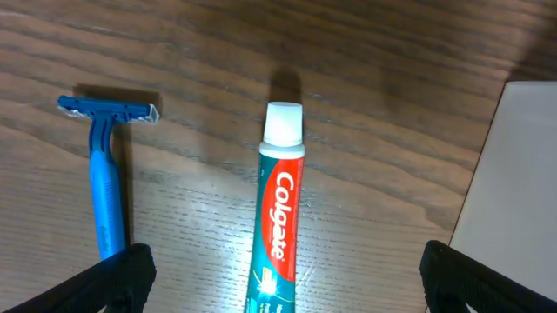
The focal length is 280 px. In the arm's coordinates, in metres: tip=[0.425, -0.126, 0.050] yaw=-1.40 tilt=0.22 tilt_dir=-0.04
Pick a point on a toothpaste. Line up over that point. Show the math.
Toothpaste: pixel (280, 209)
Spot straight below the gripper: (274, 210)
Error right in the image ≈ 0.003 m
Error up in the image ≈ 0.000 m
Image right, in the arm's axes = (cos(yaw), sin(yaw)) = (cos(-1.40), sin(-1.40)) = (0.170, -0.985)
Image up, in the arm's axes = (-sin(yaw), cos(yaw)) = (0.985, 0.170)
Move = error right × image right + error up × image up = 0.003 × (0.170, -0.985) + 0.000 × (0.985, 0.170) = (0.001, -0.003) m
Target = tip + move = (0.425, -0.126) + (0.001, -0.003) = (0.426, -0.129) m
Distance to move = √(0.001² + (-0.003)²) = 0.003 m
Lined up before the move (within 0.02 m)? 0.003 < 0.02, so yes
